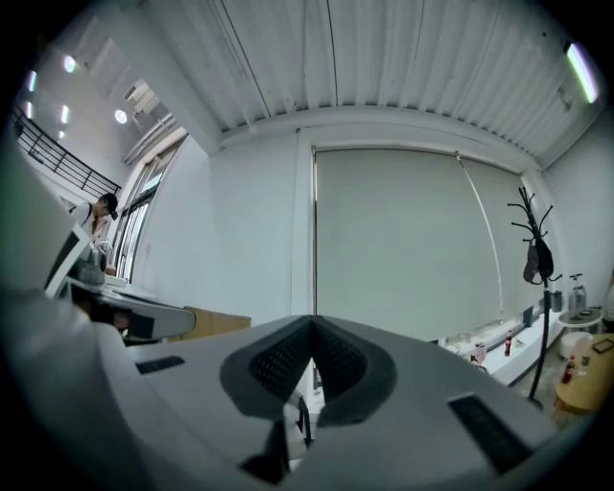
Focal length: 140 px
- does the surface at column 430, row 283 sit closer to the lens than the surface at column 329, row 118 does
Write 1 for yes and 0 for no.
- 1
- What is the direct line distance between the surface at column 445, row 229 and the surface at column 430, row 283?
- 49 centimeters
- Give me the depth of the surface at column 385, row 263.
- 99 centimeters
